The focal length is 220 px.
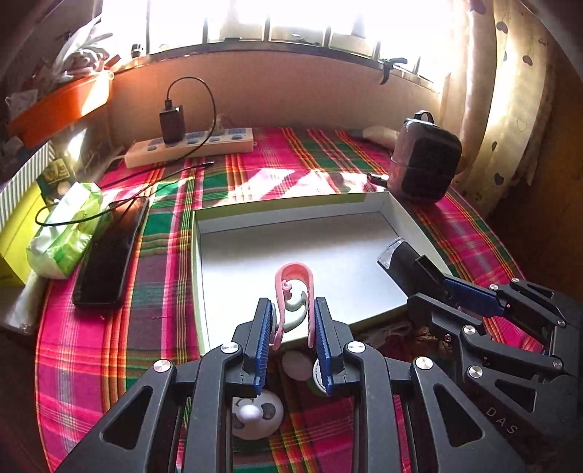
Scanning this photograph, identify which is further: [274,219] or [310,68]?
[310,68]

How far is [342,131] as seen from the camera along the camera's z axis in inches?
20.29

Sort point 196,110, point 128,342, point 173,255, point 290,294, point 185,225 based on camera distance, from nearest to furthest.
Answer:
1. point 290,294
2. point 128,342
3. point 173,255
4. point 185,225
5. point 196,110

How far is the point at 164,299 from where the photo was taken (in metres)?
0.181

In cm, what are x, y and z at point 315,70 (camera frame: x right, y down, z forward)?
(5.6, -41.0, 40.0)

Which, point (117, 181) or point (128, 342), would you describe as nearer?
point (128, 342)

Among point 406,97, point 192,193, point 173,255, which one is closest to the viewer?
point 173,255

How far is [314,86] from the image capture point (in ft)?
1.413

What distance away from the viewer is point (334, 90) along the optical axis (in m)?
0.443

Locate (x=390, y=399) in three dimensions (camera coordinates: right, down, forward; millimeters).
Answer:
(29, 45, 50)

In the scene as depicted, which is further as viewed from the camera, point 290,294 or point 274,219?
point 274,219

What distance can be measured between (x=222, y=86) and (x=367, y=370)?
54.9 cm

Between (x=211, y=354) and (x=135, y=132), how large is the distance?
572 millimetres

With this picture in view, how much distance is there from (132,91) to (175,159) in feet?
0.841

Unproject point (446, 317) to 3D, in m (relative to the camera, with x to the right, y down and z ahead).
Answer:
(0.088, 0.040, 0.101)

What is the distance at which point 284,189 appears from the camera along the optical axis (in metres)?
0.304

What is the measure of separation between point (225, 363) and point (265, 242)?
0.172 meters

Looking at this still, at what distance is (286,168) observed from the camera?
13.67 inches

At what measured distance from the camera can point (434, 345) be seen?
0.157 meters

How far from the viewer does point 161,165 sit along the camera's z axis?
33.5 centimetres

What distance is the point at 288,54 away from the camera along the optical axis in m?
0.362

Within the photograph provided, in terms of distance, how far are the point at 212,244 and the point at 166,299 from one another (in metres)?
0.075

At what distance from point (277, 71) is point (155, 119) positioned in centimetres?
30.4
